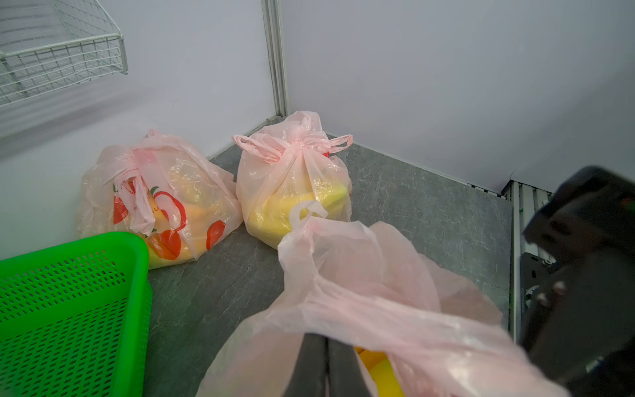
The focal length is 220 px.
How far sideways must you move the gripper to be aligned with the pink plastic bag at pixel (155, 192), in centimeters? -> Left: 25.7 cm.
Is the bag handle at pixel (336, 139) at a distance of less than 100 cm from the tips of the gripper fingers? True or false? -> True.
Horizontally speaking, is the green basket at pixel (76, 292) right of the tool tip? True or false? -> False.
Depth of the pink plastic bag at pixel (155, 192) from the viewer, in centimeters? -> 34.7 cm.
